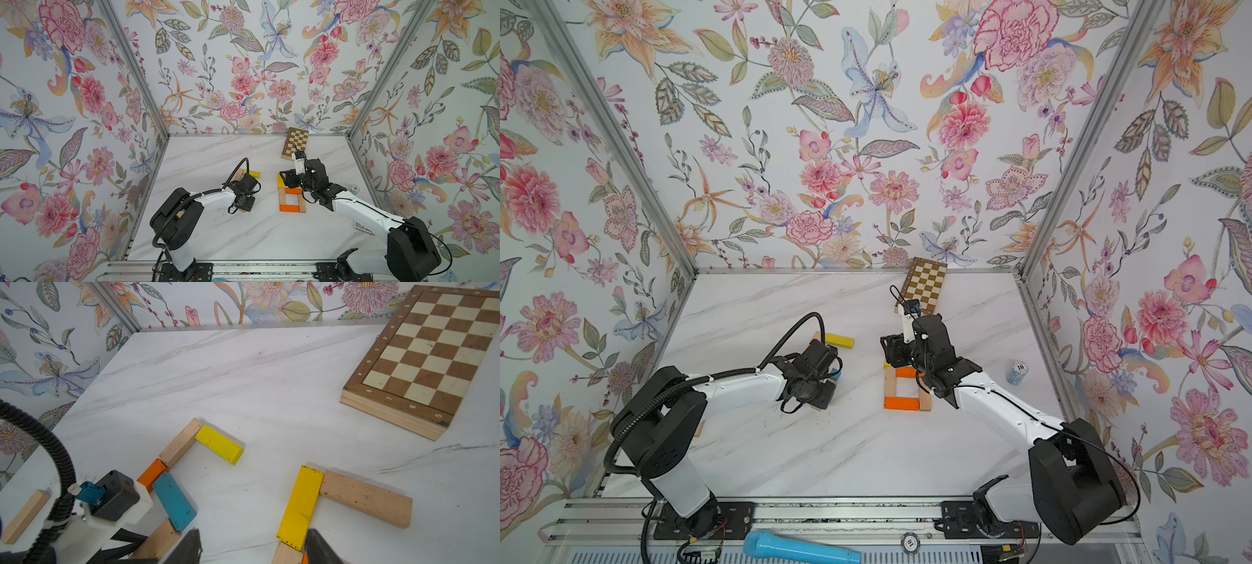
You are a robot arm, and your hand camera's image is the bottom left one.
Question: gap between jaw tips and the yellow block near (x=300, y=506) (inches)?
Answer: 6.0 in

